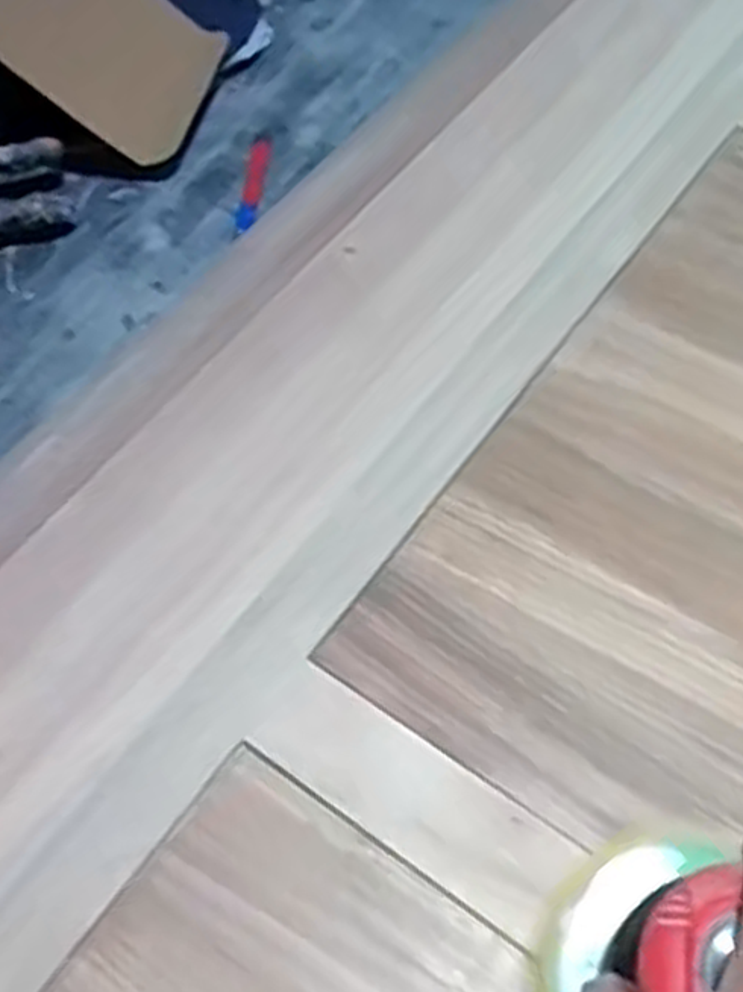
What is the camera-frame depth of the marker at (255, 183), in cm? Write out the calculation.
Opposite edges: (264, 133), (242, 232)
Physical span parallel to the image plane: about 6.3 cm
Span in pixels = sqrt((264 - 242)^2 + (232 - 133)^2) = 101 px
Focal length: about 1060 px
Distance from the camera = focal length * physical span / span in pixels = 1060 * 6.3 / 101 = 66.1 cm
